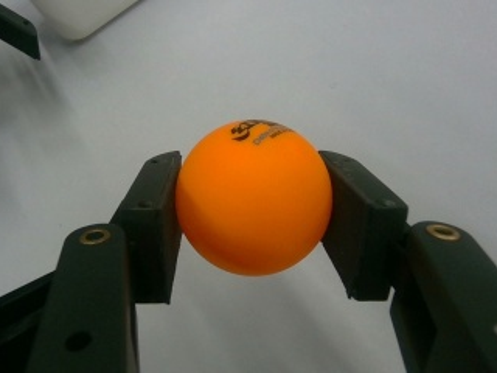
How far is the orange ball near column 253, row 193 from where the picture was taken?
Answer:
80 mm
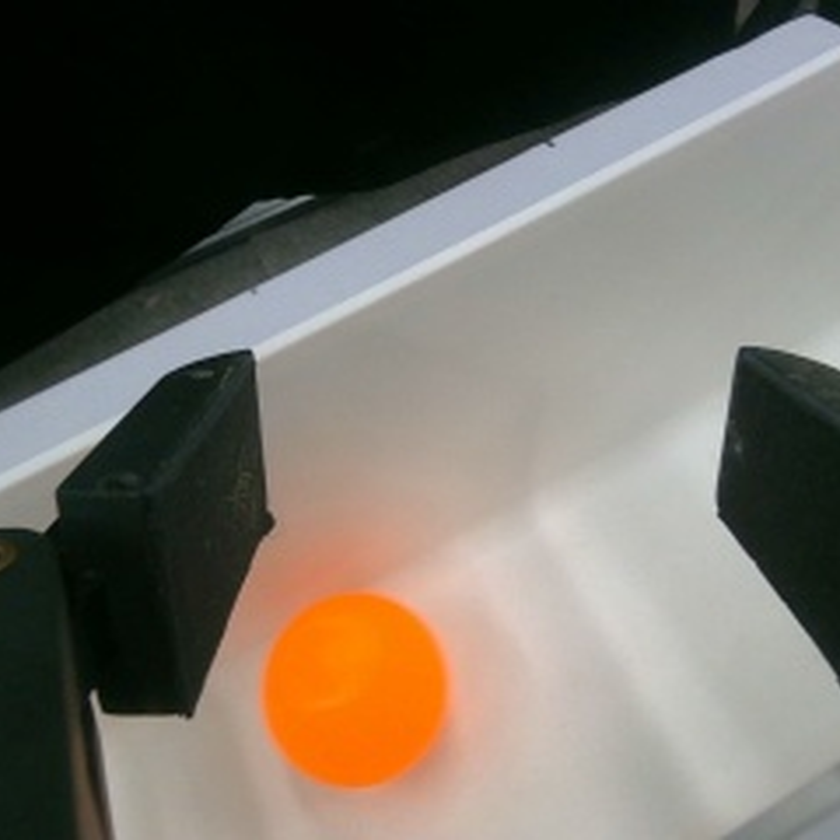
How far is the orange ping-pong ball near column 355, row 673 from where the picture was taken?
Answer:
166 mm
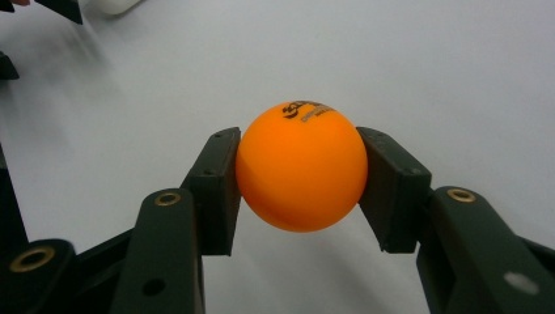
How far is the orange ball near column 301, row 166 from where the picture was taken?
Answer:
80 mm
